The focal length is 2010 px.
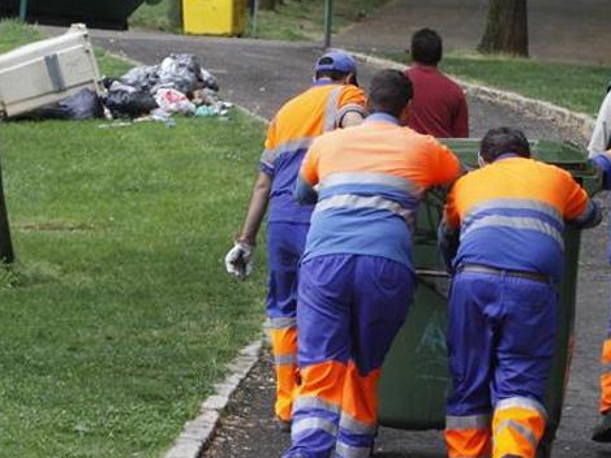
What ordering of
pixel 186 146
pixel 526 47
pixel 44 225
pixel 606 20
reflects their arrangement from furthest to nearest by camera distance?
pixel 606 20 > pixel 526 47 > pixel 186 146 > pixel 44 225

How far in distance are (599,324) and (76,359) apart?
3.47 metres

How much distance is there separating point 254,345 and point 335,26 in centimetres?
2954

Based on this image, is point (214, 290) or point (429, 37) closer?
point (429, 37)

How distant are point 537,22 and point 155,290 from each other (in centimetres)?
3247

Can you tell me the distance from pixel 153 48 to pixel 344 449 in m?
20.2

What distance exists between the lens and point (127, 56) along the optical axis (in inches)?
1014

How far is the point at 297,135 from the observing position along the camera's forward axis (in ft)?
29.2

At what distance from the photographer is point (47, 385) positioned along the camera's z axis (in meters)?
9.57

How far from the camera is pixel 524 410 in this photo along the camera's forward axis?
24.2ft

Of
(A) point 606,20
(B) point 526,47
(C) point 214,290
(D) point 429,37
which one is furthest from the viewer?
(A) point 606,20

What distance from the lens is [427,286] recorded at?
804cm

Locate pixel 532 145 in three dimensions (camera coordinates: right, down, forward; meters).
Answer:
(0.97, -0.36, 8.59)

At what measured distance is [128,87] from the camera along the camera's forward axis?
21.9 m

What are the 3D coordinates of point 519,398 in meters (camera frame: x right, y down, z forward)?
(0.79, 0.63, 7.39)

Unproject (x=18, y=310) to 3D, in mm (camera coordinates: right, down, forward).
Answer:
(-1681, 477, 11817)

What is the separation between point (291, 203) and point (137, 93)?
1316 centimetres

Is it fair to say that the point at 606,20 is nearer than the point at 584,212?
No

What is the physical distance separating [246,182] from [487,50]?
13.9 meters

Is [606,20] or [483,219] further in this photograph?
[606,20]

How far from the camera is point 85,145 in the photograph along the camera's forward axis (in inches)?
780

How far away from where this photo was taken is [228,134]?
2021 centimetres

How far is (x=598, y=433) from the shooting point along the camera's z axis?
9.01 metres
